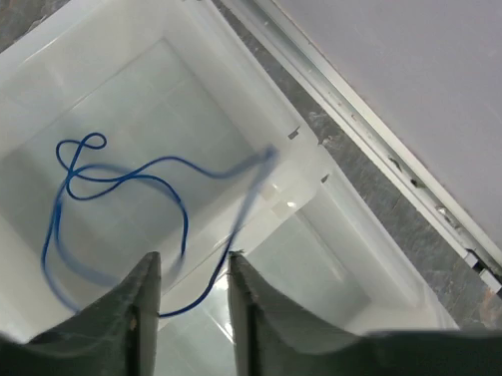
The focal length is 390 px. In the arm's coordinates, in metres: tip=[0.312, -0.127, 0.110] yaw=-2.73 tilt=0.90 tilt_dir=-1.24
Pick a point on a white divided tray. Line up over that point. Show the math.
White divided tray: pixel (137, 63)
Spot straight below the gripper: (188, 259)
Offset right in the image ≈ -0.025 m
Offset up in the image ≈ 0.113 m
Image right, in the arm's axes = (cos(yaw), sin(yaw)) = (cos(-2.73), sin(-2.73)) = (-0.916, -0.400)
Image up, in the arm's axes = (-sin(yaw), cos(yaw)) = (0.400, -0.916)
Move = offset right * image right + offset up * image up = -0.025 * (-0.916, -0.400) + 0.113 * (0.400, -0.916) = (0.068, -0.094) m
Target = tip + move = (0.312, -0.127) + (0.068, -0.094) = (0.380, -0.221) m
Length of the move = sqrt(0.068^2 + (-0.094)^2) = 0.116 m
Already lined up (within 0.02 m)? 0.116 >= 0.02, so no
